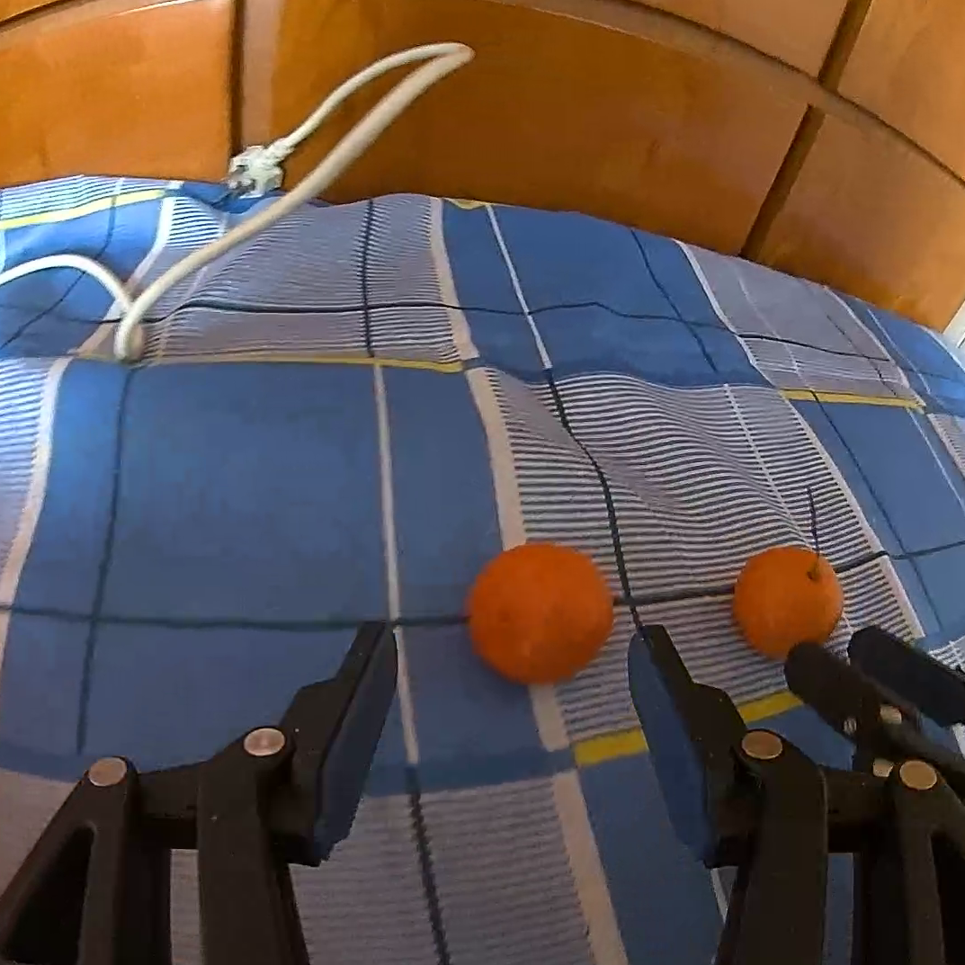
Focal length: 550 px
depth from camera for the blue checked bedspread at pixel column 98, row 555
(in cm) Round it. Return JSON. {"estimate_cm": 14}
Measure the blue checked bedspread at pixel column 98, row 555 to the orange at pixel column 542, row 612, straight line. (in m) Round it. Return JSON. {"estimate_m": 0.14}
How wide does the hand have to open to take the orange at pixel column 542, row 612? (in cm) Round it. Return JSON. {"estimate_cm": 4}
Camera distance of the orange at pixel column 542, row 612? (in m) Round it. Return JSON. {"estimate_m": 0.14}
